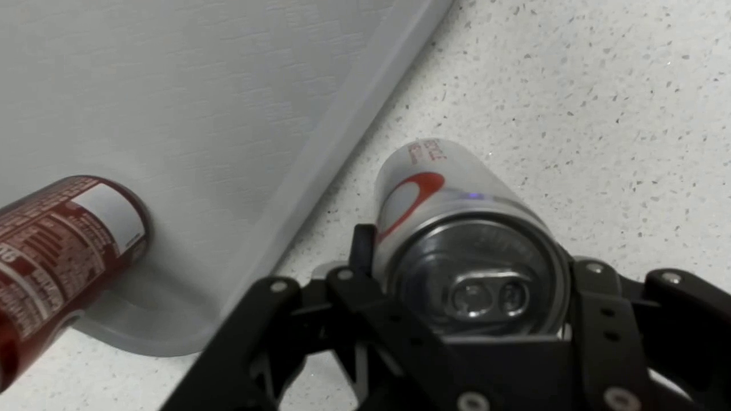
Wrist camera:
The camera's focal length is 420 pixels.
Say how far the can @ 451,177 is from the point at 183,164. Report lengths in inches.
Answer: 5.7 in
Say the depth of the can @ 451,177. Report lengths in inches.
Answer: 5.9 in
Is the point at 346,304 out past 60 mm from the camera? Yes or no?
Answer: yes
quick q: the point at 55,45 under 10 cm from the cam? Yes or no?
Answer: no
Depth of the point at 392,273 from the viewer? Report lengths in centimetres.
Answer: 12.9 cm
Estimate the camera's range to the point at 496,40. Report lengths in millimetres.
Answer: 197 mm
